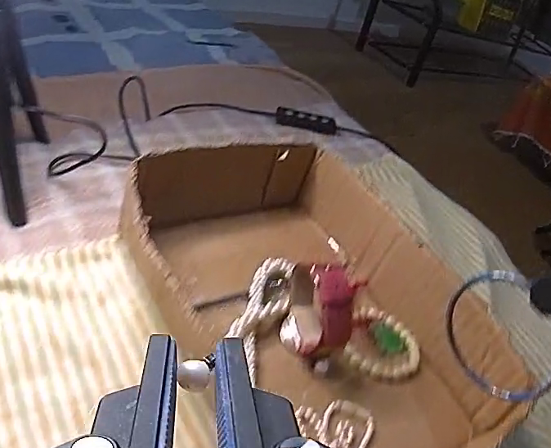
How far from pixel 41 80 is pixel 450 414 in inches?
19.73

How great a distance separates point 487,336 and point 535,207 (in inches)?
51.36

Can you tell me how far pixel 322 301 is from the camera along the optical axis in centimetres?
28.1

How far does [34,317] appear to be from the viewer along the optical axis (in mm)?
273

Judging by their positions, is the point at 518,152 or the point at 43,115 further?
the point at 518,152

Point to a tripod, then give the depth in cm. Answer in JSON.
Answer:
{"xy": [1, 96], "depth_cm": 30.5}

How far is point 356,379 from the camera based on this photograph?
0.308 metres

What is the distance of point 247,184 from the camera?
1.282 ft

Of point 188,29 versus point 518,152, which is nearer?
point 188,29

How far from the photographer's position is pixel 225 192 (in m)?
0.383

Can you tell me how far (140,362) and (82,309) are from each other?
52 millimetres

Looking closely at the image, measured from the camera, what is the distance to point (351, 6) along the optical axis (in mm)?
2193

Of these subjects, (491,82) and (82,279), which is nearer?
(82,279)

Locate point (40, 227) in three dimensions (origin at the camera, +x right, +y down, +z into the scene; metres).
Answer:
(-0.168, 0.002, 0.336)

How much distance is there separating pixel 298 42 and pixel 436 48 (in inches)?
33.95

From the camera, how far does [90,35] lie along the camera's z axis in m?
0.668

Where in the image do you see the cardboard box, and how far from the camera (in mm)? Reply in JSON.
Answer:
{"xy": [385, 215], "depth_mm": 363}

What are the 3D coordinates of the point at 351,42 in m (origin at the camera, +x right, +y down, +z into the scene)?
(0.353, -0.790, 2.120)

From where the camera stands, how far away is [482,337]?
0.304 m
